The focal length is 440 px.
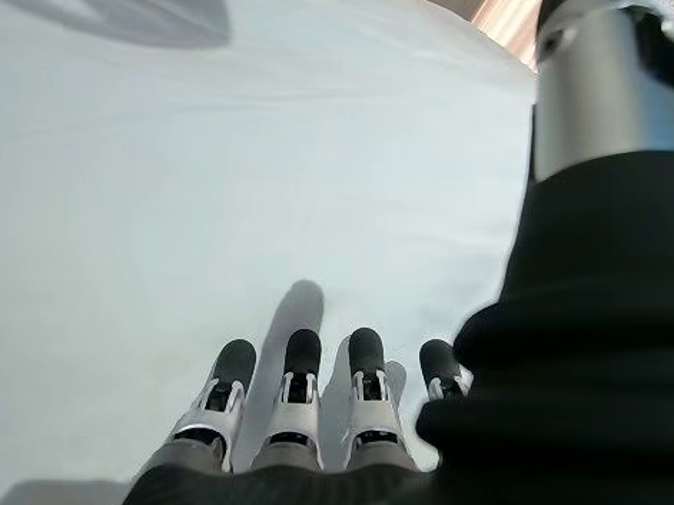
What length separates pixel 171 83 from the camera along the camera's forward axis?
0.23m

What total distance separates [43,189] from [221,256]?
7.0 cm

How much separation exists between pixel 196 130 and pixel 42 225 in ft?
0.28

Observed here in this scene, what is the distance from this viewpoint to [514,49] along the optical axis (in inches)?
107.56

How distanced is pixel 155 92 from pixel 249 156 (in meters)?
0.06

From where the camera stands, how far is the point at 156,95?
222mm

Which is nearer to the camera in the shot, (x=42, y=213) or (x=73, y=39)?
(x=42, y=213)

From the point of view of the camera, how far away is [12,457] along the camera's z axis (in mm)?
119

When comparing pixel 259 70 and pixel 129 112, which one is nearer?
pixel 129 112

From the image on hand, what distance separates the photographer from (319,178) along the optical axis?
0.23 meters

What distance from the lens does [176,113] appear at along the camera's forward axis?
219 mm

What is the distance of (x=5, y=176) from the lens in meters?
0.17

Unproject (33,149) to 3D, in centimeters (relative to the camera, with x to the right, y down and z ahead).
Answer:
(-12.1, -4.1, 17.6)

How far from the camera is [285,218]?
0.20 m

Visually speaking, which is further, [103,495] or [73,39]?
[73,39]

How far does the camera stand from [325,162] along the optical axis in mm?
244

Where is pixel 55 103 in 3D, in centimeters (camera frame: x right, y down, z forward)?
(-12.6, -6.7, 19.5)

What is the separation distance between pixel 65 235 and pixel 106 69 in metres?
0.11

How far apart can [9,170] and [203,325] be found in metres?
0.10

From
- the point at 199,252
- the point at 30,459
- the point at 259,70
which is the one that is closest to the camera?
the point at 30,459

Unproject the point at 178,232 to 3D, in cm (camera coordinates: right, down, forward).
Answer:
(-6.3, -0.8, 17.5)

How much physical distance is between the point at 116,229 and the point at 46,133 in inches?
2.33

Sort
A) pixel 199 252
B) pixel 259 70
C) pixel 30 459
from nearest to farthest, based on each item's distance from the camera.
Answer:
pixel 30 459 → pixel 199 252 → pixel 259 70
